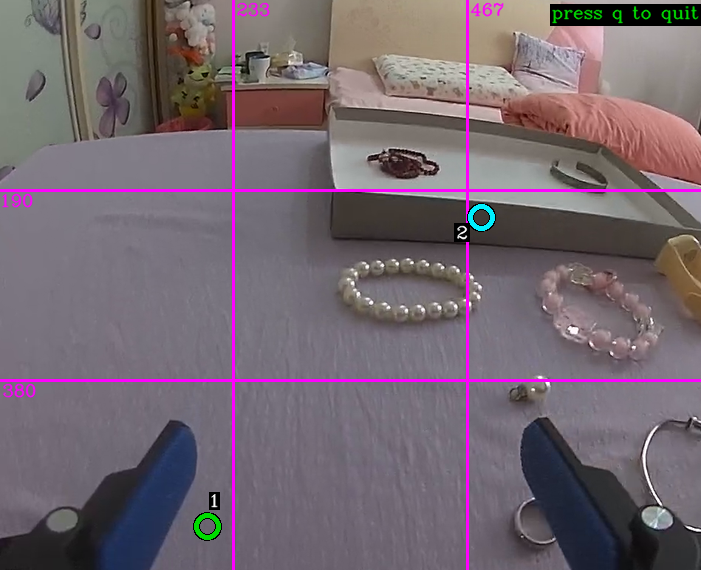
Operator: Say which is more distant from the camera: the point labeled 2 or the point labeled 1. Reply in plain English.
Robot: The point labeled 2, I'd say.
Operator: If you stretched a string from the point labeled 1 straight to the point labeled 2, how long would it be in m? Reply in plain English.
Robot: Somewhere around 0.242 metres.
